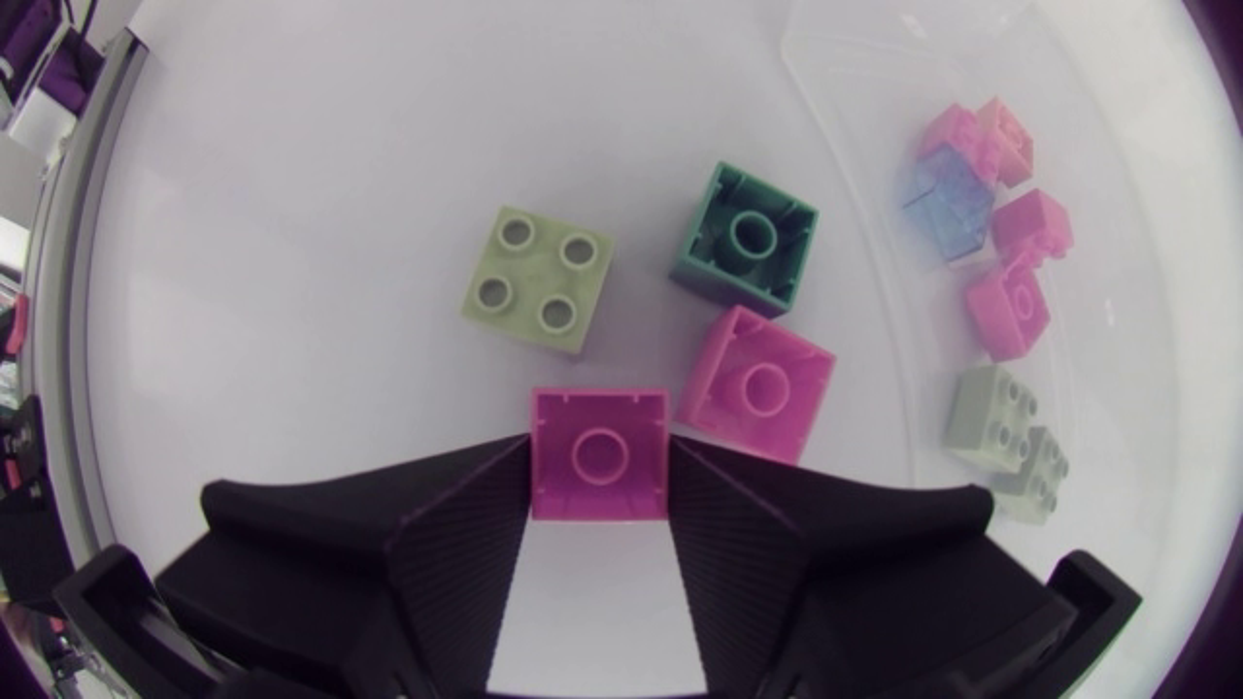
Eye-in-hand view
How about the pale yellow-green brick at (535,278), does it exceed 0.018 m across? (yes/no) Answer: yes
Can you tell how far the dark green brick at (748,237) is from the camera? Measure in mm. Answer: Its depth is about 115 mm.
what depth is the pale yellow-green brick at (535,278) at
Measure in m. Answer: Maybe 0.107 m.
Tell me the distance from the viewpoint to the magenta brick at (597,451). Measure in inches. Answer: Depth: 3.6 in.
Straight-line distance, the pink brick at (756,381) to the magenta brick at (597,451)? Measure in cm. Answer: I'd say 4.4 cm.
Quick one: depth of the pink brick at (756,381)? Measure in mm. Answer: I'd say 106 mm.
